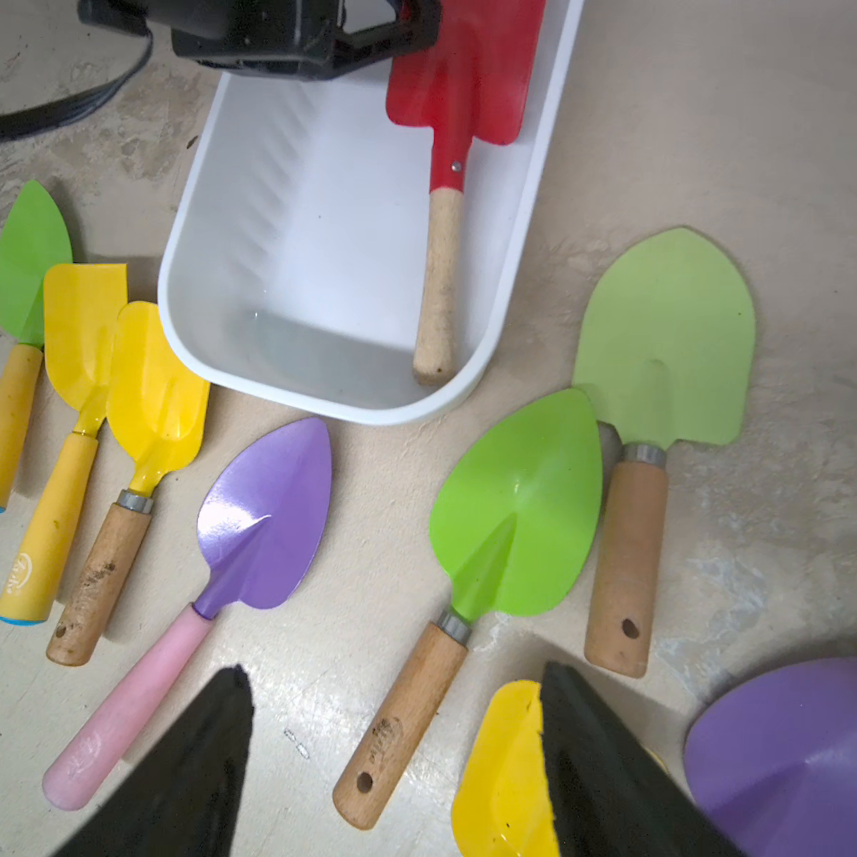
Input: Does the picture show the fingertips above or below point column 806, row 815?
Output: above
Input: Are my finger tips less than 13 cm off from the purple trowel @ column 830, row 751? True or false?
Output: false
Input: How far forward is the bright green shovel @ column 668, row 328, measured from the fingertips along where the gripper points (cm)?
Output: 17
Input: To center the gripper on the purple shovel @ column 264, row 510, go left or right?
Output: left
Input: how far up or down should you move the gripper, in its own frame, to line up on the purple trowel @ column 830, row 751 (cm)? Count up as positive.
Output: -10
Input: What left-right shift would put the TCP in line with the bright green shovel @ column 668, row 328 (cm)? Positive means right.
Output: 13
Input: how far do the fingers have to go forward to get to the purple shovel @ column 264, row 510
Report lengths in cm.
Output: 16
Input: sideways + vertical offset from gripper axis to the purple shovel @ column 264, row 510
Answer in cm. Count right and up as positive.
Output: (-7, -7)
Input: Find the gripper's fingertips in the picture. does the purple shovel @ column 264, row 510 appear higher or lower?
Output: higher
